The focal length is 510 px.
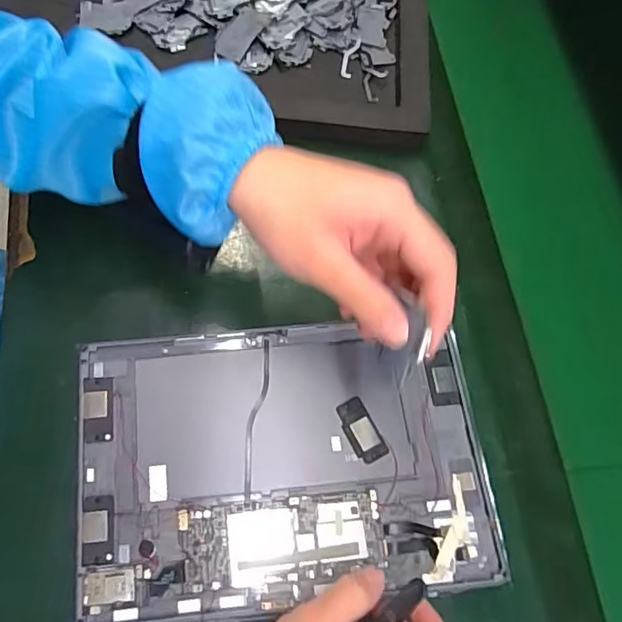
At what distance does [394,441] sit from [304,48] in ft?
1.094

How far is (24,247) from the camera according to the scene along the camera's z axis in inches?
14.51

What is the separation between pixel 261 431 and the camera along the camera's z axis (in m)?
0.344

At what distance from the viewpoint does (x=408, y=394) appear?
1.187 ft

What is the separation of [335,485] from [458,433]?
9.0 cm

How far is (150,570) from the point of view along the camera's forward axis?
0.310m

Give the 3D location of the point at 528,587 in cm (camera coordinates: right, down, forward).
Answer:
(13.2, 17.2, 36.7)

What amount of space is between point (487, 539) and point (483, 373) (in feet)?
0.361

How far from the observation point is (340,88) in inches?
17.37

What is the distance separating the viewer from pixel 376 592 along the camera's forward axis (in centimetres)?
31.1

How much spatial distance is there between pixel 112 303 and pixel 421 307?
234 mm

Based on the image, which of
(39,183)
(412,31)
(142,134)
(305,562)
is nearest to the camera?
(142,134)

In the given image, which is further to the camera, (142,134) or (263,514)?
(263,514)

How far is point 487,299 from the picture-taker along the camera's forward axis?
1.373 feet

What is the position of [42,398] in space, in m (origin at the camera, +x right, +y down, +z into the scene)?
(-0.194, 0.062, 0.349)

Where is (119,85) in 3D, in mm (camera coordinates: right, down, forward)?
(-101, -119, 247)

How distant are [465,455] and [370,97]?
0.293 metres

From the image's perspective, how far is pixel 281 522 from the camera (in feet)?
1.084

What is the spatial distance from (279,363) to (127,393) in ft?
0.341

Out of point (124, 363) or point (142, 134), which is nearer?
point (142, 134)

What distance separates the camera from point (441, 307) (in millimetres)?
250

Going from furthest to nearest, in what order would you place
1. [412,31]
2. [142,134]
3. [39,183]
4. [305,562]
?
1. [412,31]
2. [305,562]
3. [39,183]
4. [142,134]

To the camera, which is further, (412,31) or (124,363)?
(412,31)
